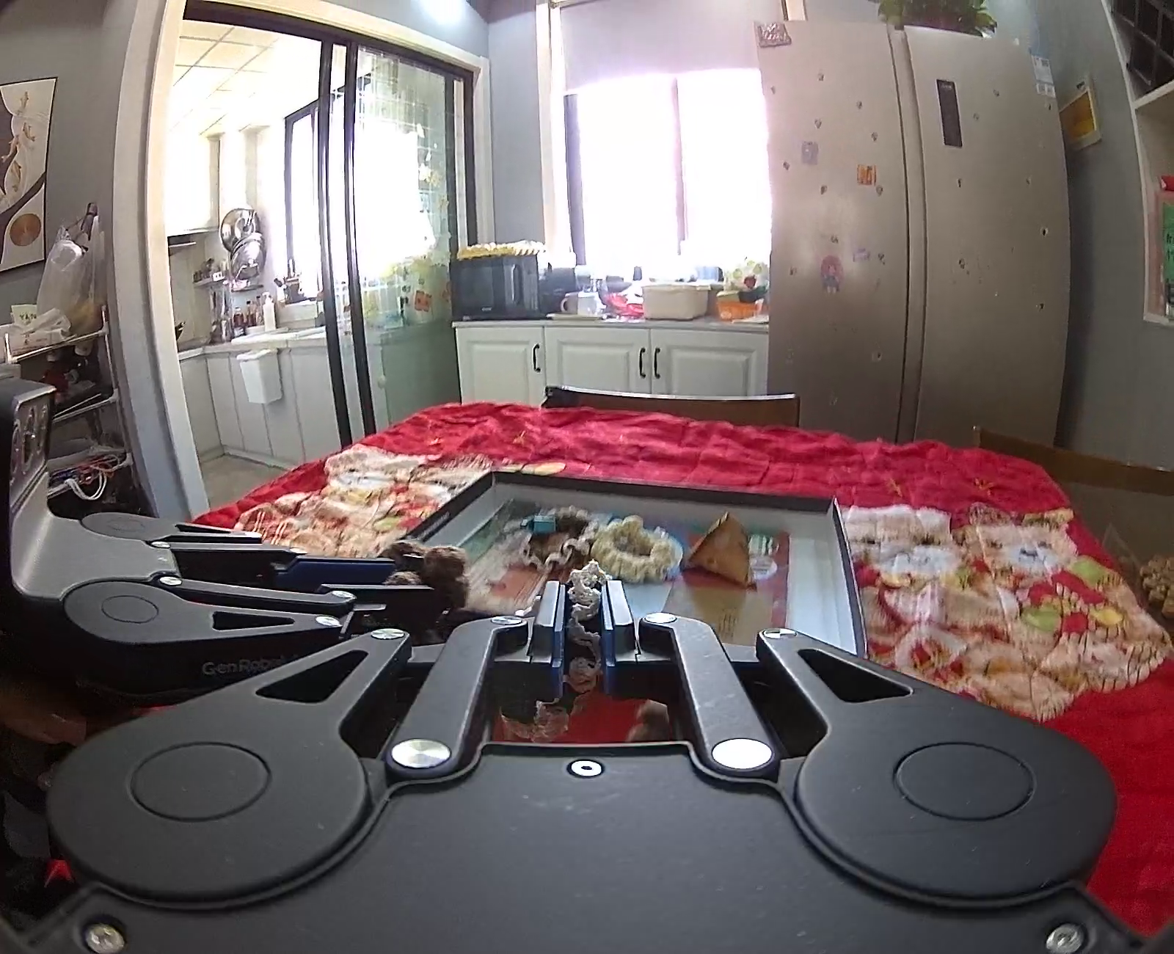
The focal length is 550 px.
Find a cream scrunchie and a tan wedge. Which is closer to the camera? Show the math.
Cream scrunchie: at (635, 547), depth ~ 42.1 cm
Tan wedge: at (723, 555), depth ~ 37.8 cm
Comparison: 37.8 < 42.1
Closer to the camera: tan wedge
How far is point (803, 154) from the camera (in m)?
1.23
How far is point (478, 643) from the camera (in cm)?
8.3
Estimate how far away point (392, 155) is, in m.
2.02
